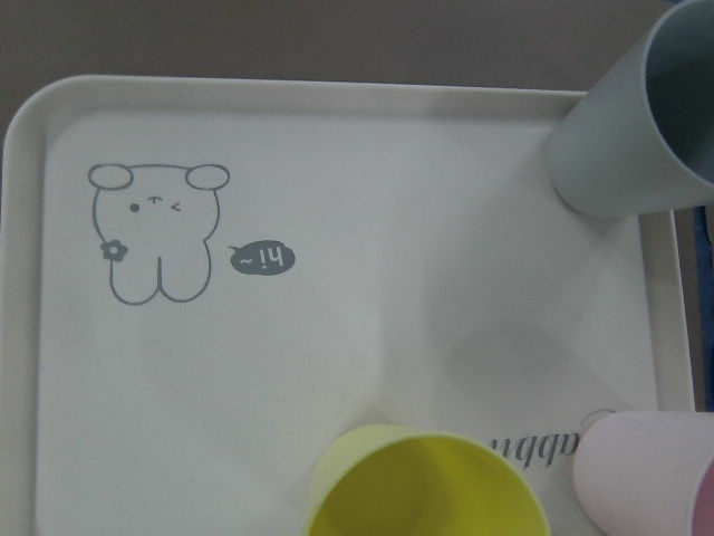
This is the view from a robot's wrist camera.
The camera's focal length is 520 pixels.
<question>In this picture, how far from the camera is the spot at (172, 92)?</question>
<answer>Relative to the camera, the spot at (172, 92) sits at a depth of 23.4 centimetres.</answer>
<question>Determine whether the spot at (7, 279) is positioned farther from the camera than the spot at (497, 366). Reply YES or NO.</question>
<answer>NO</answer>
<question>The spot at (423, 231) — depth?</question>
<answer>The spot at (423, 231) has a depth from the camera of 25.1 centimetres.</answer>
